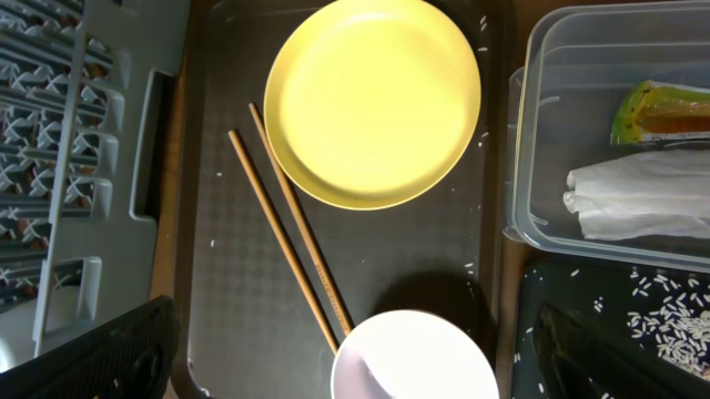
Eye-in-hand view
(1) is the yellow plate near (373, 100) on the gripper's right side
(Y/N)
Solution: Y
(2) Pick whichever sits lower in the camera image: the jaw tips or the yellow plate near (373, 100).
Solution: the jaw tips
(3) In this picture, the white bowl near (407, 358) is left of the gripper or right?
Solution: right
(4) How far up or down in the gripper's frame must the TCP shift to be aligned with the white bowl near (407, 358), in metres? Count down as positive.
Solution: 0.175
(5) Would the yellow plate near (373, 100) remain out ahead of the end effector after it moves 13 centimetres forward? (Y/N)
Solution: Y
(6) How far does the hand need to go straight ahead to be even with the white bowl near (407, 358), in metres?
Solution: 0.145
